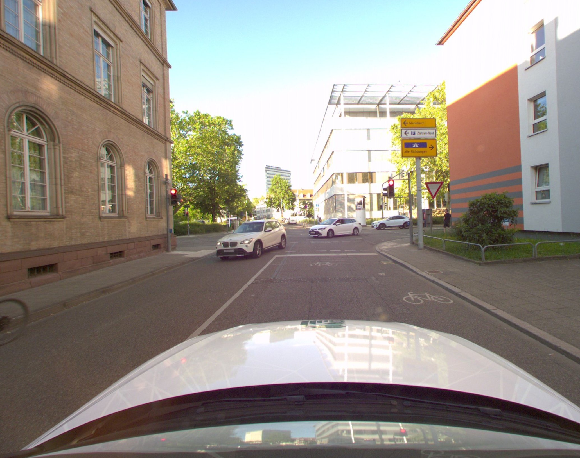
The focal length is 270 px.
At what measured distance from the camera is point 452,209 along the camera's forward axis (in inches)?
629

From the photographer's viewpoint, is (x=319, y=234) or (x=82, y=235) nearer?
(x=82, y=235)

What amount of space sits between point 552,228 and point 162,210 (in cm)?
1747

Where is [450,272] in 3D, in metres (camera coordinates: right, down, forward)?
(4.17, 1.10, 6.66)

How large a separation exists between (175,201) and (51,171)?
20.4 feet

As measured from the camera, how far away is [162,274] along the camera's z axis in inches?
372

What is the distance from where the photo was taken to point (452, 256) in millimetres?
8512

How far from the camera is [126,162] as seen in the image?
465 inches

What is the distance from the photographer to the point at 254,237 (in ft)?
37.5

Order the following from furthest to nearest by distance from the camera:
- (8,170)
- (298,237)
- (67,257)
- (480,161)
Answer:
(298,237) → (480,161) → (67,257) → (8,170)

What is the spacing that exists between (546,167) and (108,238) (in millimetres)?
17225

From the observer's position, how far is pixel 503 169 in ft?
38.1

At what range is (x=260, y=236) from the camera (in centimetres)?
1175

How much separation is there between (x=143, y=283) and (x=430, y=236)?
1142cm

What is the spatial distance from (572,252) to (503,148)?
22.4 ft

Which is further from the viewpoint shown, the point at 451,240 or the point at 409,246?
the point at 409,246

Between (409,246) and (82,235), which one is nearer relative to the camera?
(82,235)

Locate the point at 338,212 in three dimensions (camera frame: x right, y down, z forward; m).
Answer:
(8.72, -2.79, 46.32)

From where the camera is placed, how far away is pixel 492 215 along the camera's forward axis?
26.2 ft

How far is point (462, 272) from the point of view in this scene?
6.45m

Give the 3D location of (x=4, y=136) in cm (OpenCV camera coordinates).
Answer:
(-654, -214, 701)

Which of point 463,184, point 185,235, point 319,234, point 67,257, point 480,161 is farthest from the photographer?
point 185,235

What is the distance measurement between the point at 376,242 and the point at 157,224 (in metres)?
11.6
